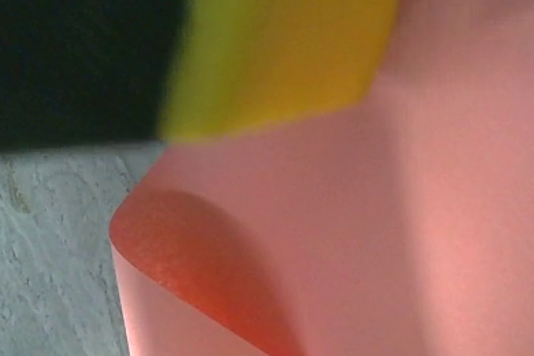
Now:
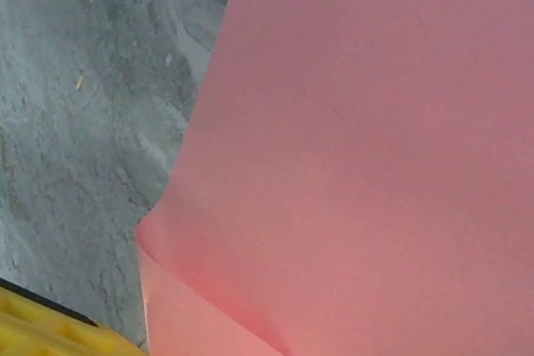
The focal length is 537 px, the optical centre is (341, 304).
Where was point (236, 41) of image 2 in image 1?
hidden
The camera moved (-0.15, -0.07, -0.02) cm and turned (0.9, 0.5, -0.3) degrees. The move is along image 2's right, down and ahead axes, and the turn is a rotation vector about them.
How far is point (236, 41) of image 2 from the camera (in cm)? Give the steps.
In image 1: hidden, so can't triangulate
Depth by eye ≈ 11.3 cm
